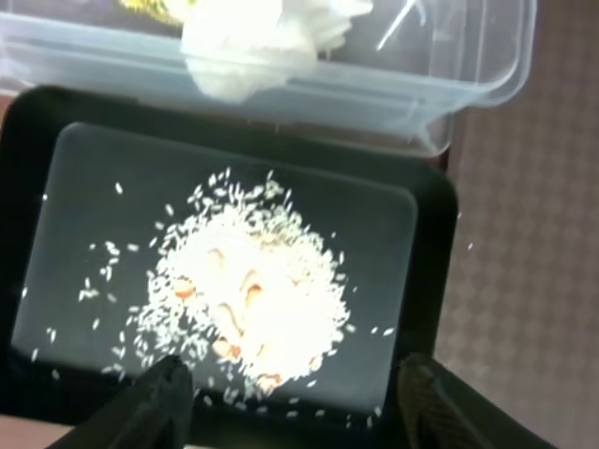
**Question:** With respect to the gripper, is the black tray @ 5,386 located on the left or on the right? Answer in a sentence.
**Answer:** To bring the tool in line with the black tray @ 5,386, nudge it left.

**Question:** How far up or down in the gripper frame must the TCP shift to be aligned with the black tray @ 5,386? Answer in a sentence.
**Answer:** To line the gripper up with the black tray @ 5,386 in its own frame, it must move 12 centimeters down.

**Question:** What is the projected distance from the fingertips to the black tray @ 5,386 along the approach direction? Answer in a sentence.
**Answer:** For the fingertips to be even with the black tray @ 5,386, the arm must advance 11 centimeters.

